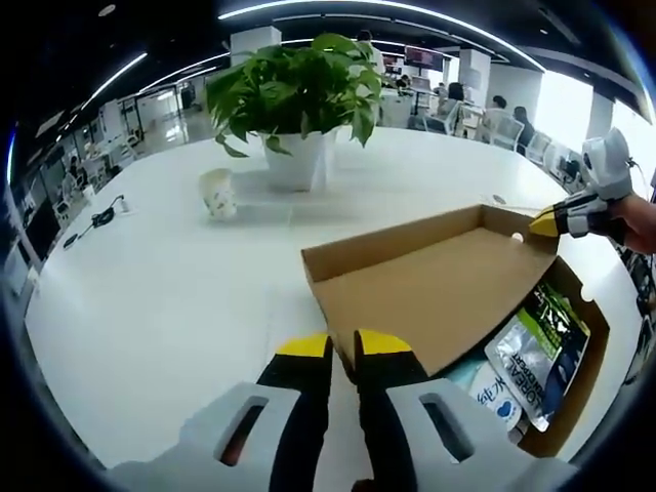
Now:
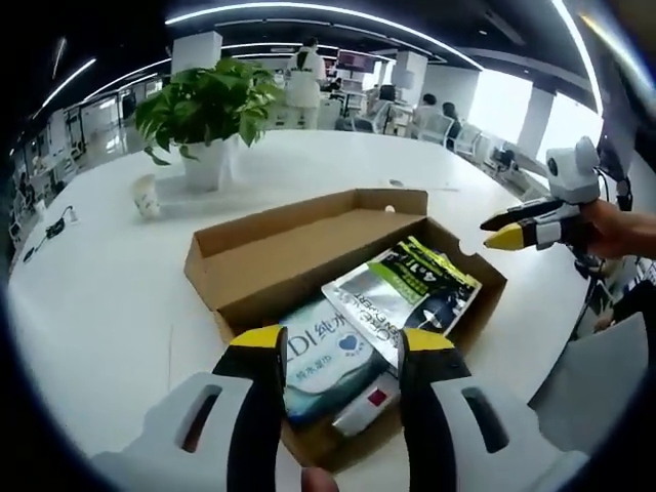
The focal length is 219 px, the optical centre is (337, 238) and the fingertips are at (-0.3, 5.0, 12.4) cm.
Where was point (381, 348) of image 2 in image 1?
[529, 410]
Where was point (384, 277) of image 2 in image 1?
[532, 330]
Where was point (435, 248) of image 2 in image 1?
[560, 292]
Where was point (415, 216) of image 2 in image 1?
[546, 254]
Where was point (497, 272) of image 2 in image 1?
[604, 319]
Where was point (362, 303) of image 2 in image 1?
[518, 365]
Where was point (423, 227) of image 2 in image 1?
[554, 267]
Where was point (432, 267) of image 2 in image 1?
[563, 316]
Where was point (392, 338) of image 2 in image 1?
[536, 399]
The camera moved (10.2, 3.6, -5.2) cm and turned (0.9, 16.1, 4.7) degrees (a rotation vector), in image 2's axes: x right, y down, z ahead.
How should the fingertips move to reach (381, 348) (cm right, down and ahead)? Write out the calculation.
Same point in image 1: (529, 410)
Lens distortion: too large to triangulate
Depth ~ 16.8 cm
Right of the camera ~ 3.8 cm
Down from the camera ~ 9.5 cm
Offset = (right, down, depth) - fingertips = (3.8, 9.5, 16.8) - (-0.3, 5.0, 12.4) = (4.1, 4.5, 4.4) cm
Would closing now pinch that exact spot? no
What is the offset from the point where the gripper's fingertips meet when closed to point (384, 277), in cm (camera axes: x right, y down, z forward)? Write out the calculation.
Same point in image 1: (532, 330)
Lens distortion: too large to triangulate
Depth ~ 23.1 cm
Right of the camera ~ 5.2 cm
Down from the camera ~ 4.2 cm
Offset = (right, down, depth) - fingertips = (5.2, 4.2, 23.1) - (-0.3, 5.0, 12.4) = (5.5, -0.8, 10.7) cm
Would closing now pinch that exact spot? no
